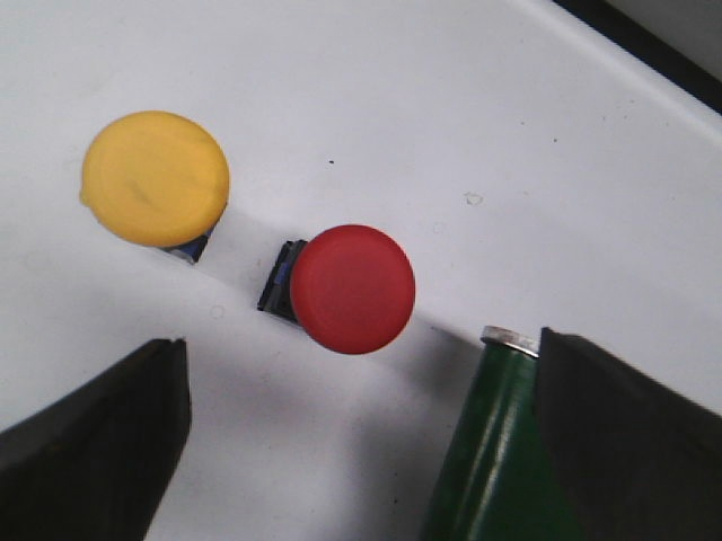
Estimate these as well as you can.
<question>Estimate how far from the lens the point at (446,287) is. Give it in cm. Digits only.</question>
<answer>25.6</answer>
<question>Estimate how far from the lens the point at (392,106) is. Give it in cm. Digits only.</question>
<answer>25.8</answer>
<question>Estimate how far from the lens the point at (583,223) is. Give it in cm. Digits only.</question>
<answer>28.2</answer>
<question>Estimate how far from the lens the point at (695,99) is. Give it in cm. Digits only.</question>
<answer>31.5</answer>
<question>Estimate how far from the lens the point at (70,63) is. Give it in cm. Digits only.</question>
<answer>21.9</answer>
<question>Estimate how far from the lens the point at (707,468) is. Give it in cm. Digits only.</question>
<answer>6.7</answer>
